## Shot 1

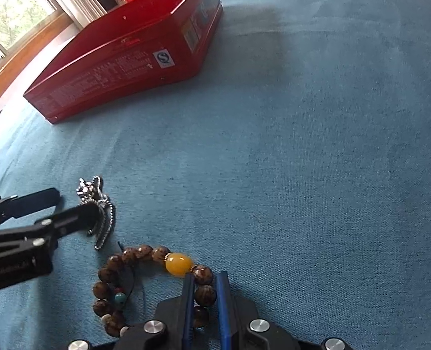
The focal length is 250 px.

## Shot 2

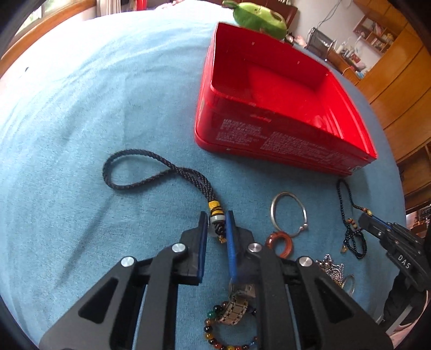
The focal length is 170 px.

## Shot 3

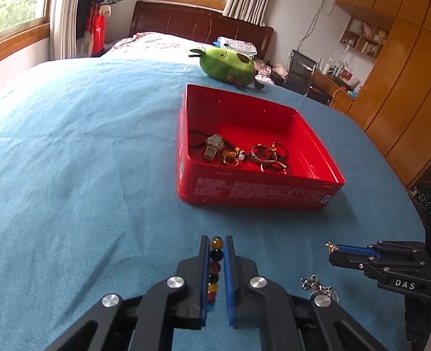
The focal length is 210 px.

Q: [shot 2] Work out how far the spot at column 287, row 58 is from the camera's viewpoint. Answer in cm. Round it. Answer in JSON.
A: {"estimate_cm": 22}
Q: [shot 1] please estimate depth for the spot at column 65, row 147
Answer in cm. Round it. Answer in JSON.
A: {"estimate_cm": 25}
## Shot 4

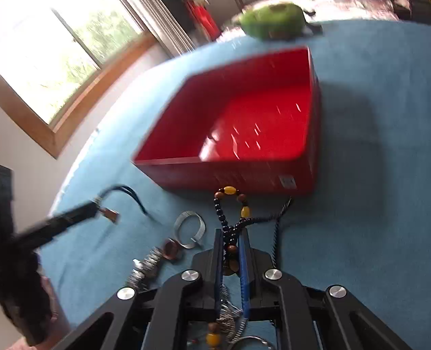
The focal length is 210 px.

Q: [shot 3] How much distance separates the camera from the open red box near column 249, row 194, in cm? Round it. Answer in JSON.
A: {"estimate_cm": 26}
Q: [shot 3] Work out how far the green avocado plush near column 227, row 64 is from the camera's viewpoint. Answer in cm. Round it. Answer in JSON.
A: {"estimate_cm": 56}
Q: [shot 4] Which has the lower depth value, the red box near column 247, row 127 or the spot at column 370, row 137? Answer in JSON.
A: {"estimate": "spot at column 370, row 137"}
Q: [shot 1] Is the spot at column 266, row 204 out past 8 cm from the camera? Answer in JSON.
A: {"estimate": true}
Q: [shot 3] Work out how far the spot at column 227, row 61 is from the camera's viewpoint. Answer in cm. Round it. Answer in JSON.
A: {"estimate_cm": 56}
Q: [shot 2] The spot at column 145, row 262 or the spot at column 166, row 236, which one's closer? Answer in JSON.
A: {"estimate": "spot at column 145, row 262"}
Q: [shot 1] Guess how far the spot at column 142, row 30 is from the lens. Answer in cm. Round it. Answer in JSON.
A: {"estimate_cm": 18}
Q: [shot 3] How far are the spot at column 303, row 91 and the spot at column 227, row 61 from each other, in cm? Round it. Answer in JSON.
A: {"estimate_cm": 194}
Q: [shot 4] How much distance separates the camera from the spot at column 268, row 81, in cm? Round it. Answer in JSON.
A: {"estimate_cm": 34}
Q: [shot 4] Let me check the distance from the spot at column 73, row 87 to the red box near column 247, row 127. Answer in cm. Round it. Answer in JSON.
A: {"estimate_cm": 166}
